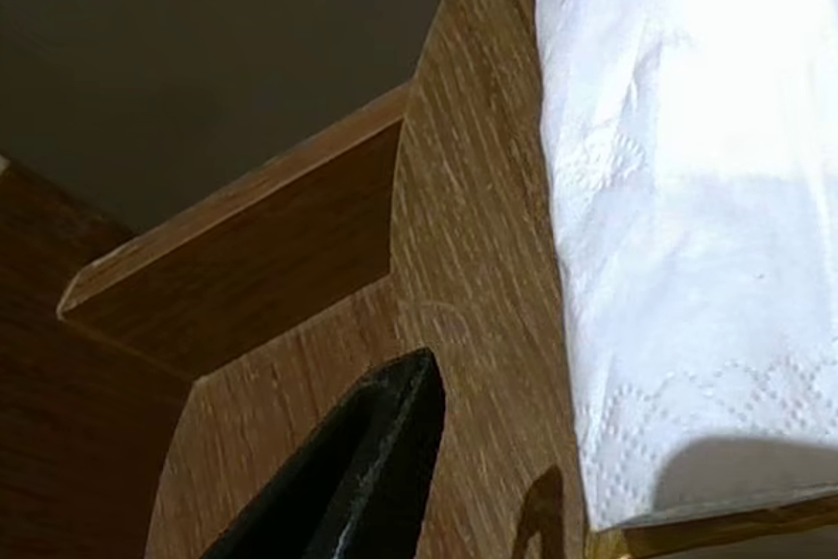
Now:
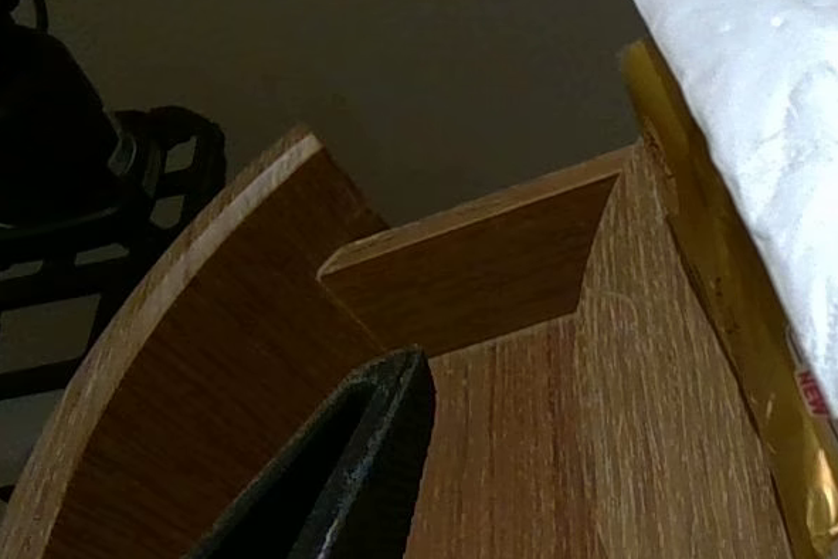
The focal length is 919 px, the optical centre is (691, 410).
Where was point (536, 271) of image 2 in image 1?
[323, 249]
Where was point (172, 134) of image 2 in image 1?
out of view
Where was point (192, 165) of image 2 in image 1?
out of view
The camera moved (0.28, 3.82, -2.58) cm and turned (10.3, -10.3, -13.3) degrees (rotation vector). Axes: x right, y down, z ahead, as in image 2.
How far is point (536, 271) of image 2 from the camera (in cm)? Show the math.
Same point in image 1: (323, 249)
Lens distortion: small
With the camera's turn undone = (323, 249) rotated by (-10.3, 10.3, 13.3) degrees = (533, 362)
Shift in y = 362 - 271 = 91 px
Pixels from centre = 362 - 410 = -48 px
Depth = (focal length * move down - pixels from centre * move ahead) / shift = (919 * 3.82 - (-48) * (-2.58)) / 91 = (3510.58 - 123.84) / 91 = 3386.74 / 91 = 37.2 cm
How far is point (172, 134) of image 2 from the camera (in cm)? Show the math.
Same point in image 1: out of view, so can't triangulate
Estimated depth ~ 54.1 cm
